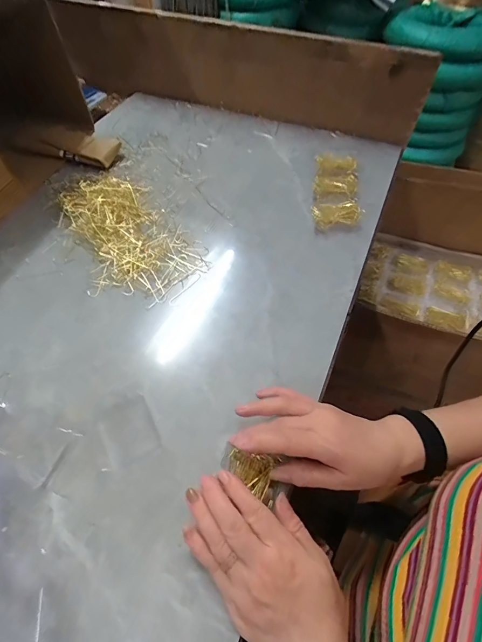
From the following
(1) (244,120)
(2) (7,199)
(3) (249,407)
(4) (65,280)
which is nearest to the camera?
(3) (249,407)

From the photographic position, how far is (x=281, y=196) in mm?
584

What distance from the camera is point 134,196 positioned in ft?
1.846

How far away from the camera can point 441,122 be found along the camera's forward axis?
4.566ft

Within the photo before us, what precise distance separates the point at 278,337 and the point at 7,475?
0.318 metres

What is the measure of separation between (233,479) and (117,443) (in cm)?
13.3

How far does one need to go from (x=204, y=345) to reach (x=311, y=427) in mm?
165

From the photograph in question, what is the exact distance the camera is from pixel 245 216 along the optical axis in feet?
1.788

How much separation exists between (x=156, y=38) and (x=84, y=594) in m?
0.935

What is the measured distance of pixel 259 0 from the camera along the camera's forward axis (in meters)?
1.456

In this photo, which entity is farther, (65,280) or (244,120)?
(244,120)

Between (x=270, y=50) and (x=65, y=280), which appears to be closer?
(x=65, y=280)

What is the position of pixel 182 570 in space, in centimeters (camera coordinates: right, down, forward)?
(-5.0, 21.4, 28.7)

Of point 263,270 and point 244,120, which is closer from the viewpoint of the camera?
point 263,270

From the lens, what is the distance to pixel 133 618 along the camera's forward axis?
0.272 meters

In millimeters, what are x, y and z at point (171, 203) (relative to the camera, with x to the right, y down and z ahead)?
(-119, -201, 571)

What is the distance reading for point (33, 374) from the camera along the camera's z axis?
393mm

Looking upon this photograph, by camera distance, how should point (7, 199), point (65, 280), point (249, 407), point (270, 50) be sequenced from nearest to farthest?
point (249, 407) → point (65, 280) → point (7, 199) → point (270, 50)

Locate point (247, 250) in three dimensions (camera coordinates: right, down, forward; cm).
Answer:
(0.9, -10.6, 50.1)

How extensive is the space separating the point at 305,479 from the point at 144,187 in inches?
20.45

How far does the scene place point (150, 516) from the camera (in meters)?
0.306

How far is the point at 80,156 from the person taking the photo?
0.620m

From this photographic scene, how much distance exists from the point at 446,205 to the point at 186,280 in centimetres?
58.1
